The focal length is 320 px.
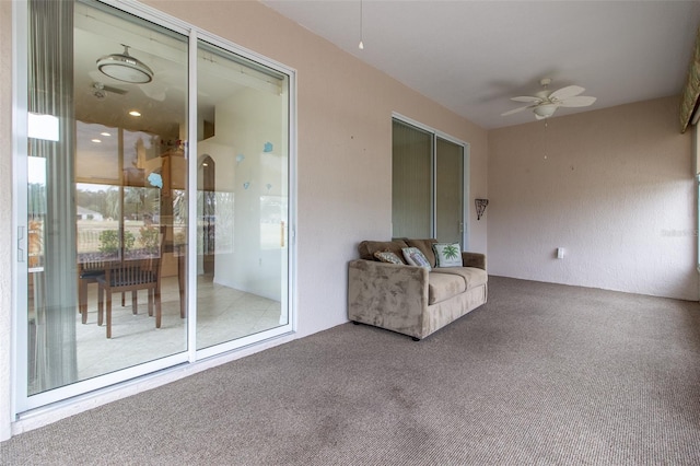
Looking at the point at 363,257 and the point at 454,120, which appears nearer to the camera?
the point at 363,257

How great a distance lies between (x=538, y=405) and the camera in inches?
76.0

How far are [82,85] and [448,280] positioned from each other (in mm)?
3329

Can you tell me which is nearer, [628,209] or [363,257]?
[363,257]

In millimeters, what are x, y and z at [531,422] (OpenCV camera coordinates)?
(1004, 1052, 1758)

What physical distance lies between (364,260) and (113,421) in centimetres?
232

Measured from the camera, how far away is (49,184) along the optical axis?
1847mm

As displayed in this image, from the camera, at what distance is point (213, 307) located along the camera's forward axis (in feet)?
9.80

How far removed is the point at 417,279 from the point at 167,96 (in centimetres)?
255

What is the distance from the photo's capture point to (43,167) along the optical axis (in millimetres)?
1815

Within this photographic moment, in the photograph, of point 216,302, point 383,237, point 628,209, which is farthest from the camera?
point 628,209

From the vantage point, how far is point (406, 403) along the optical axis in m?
1.95

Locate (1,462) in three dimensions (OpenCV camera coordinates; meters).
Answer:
(-1.60, 1.05, 1.46)

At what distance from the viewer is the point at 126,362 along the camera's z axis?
2.17m

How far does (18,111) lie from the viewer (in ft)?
5.52

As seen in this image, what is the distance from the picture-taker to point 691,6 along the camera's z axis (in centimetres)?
265

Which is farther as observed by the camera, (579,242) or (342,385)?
(579,242)

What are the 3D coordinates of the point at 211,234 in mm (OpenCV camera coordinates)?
(-1253, 15, 2871)

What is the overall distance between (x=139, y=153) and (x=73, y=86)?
0.51 metres

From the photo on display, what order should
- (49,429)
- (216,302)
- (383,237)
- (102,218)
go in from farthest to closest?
(383,237), (216,302), (102,218), (49,429)

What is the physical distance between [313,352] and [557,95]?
3.84 m

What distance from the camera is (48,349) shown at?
1.86 metres

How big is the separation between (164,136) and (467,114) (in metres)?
4.85
